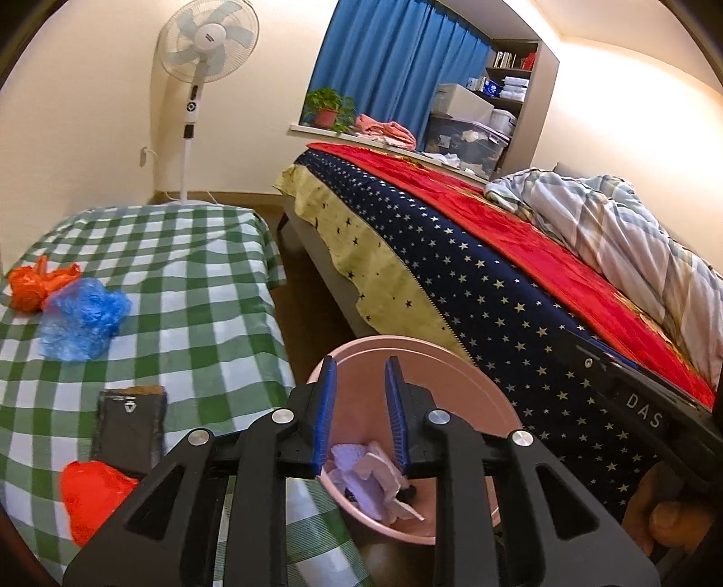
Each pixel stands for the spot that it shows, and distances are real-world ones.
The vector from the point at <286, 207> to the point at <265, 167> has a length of 47 centimeters.
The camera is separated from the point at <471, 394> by 33 centimeters.
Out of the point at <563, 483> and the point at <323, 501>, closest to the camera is the point at <563, 483>.
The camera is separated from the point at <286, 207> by 114 centimeters.
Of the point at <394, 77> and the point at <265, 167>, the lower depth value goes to the point at <265, 167>.
